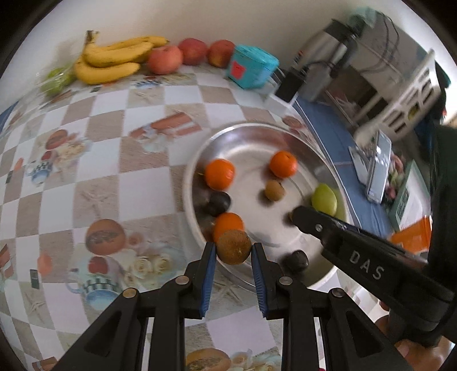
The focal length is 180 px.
<question>In comparison to the teal container located at (251, 66), how is the small brown fruit located at (234, 244) placed relative to the camera: closer or farther?
A: farther
B: closer</question>
<answer>B: closer</answer>
<question>In the wrist camera's frame, what's the left/right, up/down and forward/back translation from the dark fruit located at (219, 201) to the small brown fruit located at (234, 244)?
A: 1.4 centimetres right / 2.7 centimetres up / 7.0 centimetres back
B: 1.4 centimetres right / 2.7 centimetres down / 7.0 centimetres back</question>
<answer>B: 1.4 centimetres right / 2.7 centimetres down / 7.0 centimetres back</answer>
<question>Measured from the small brown fruit located at (234, 244), is the teal container located at (251, 66) up or down in the camera frame?
A: down
B: up</question>
<answer>B: up</answer>
<question>Is the 1 centimetre opening of the gripper wide enough for the dark fruit located at (219, 201)?
A: Yes
B: No</question>
<answer>B: No</answer>
